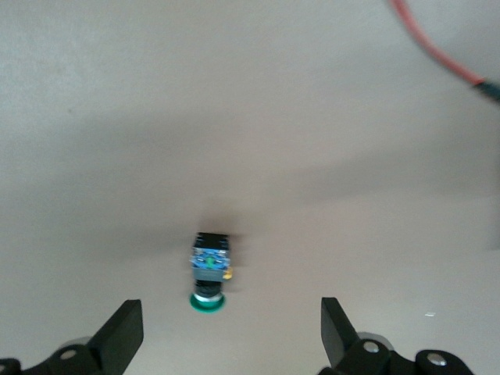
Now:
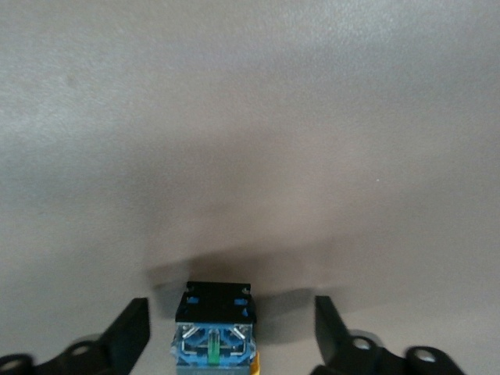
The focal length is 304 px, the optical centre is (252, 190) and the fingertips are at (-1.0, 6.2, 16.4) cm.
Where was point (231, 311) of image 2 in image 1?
[218, 245]
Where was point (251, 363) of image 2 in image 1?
[227, 269]
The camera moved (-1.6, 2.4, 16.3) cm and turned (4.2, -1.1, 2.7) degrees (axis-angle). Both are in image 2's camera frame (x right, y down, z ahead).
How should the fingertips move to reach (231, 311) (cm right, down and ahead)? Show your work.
Same point in image 1: (218, 245)
Lens distortion: small
Corrected for the turn = (218, 245) rotated by (-4.2, 1.1, -2.7) degrees = (227, 270)
Disparity in y = 270 - 311 = -41 px
Pixels from centre = 270 - 190 = 80 px
Depth = (focal length × move down - pixels from centre × move ahead) / disparity = (304 × 2.4 - 80 × 16.3) / (-41) = (729.6 - 1304) / (-41) = -574.4 / (-41) = 14.0 cm
Right of the camera = (x - centre x) × depth / focal length = (231 - 252) × 14.0 / 304 = -1.0 cm
Down from the camera = (y - centre y) × depth / focal length = (311 - 190) × 14.0 / 304 = 5.6 cm
From the fingertips = (right, down, depth) - fingertips = (-1.0, 5.6, 14.0) - (-1.0, 6.2, 16.4) = (0.0, -0.6, -2.4) cm
Would closing now pinch that exact spot? yes
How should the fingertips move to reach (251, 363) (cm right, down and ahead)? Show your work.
Same point in image 1: (227, 269)
Lens distortion: small
Corrected for the turn = (227, 269) rotated by (-4.2, 1.1, -2.7) degrees = (237, 294)
Disparity in y = 294 - 363 = -69 px
Pixels from centre = 294 - 190 = 104 px
Depth = (focal length × move down - pixels from centre × move ahead) / disparity = (304 × 2.4 - 104 × 16.3) / (-69) = (729.6 - 1695.2) / (-69) = -965.6 / (-69) = 14.0 cm
Right of the camera = (x - centre x) × depth / focal length = (251 - 252) × 14.0 / 304 = 0.0 cm
Down from the camera = (y - centre y) × depth / focal length = (363 - 190) × 14.0 / 304 = 8.0 cm
From the fingertips = (right, down, depth) - fingertips = (0.0, 8.0, 14.0) - (-1.0, 6.2, 16.4) = (1.0, 1.8, -2.4) cm
Would closing now pinch that exact spot? maybe
